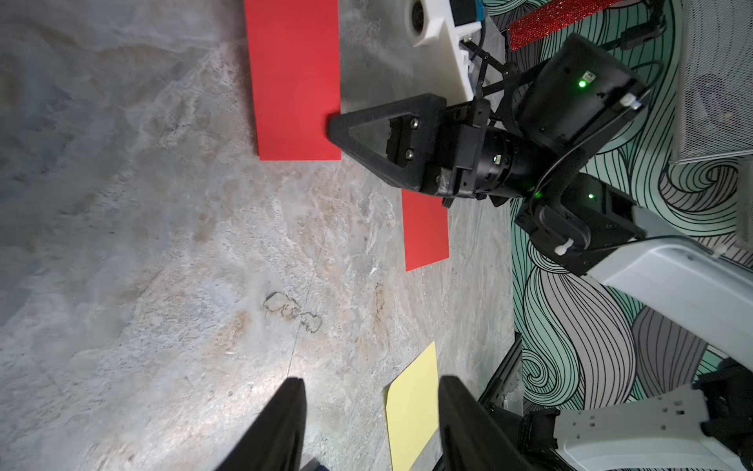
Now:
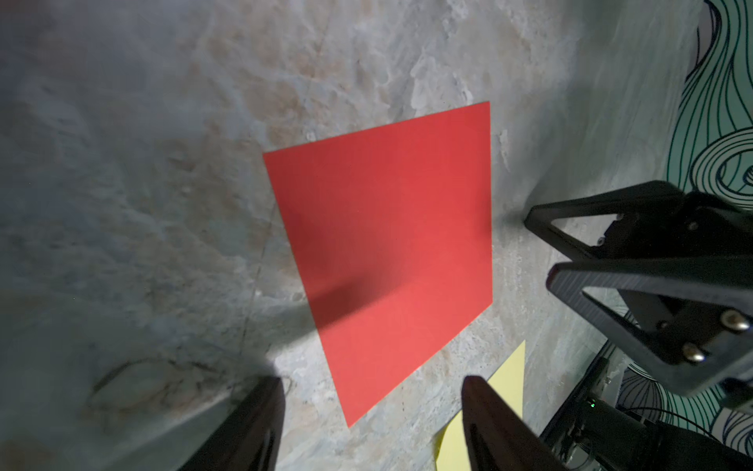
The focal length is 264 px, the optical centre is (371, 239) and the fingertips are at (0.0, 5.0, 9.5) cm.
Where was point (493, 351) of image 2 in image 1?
[415, 341]
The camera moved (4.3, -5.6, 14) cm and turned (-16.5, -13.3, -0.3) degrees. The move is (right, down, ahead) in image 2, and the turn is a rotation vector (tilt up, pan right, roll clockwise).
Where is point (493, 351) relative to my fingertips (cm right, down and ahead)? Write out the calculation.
In image 1: (415, 341)
Lens distortion: small
With the camera's turn undone = (415, 341) rotated by (16.5, 13.3, 0.3) degrees = (476, 264)
Parallax in y = 264 - 351 = -87 px
Pixels from centre = 264 - 239 = 25 px
Depth = (focal length · move down - pixels from centre · move ahead) / parallax = (264 · (-5.6) - 25 · 14) / (-87) = (-1478.4 - 350) / (-87) = -1828.4 / (-87) = 21.0 cm
Right of the camera ≈ 9.7 cm
Down from the camera ≈ 8.3 cm
From the fingertips = (right, down, depth) - fingertips = (9.7, 8.3, 21.0) - (0.0, 5.0, 9.5) = (9.7, 3.3, 11.5) cm
Between the fingers? no
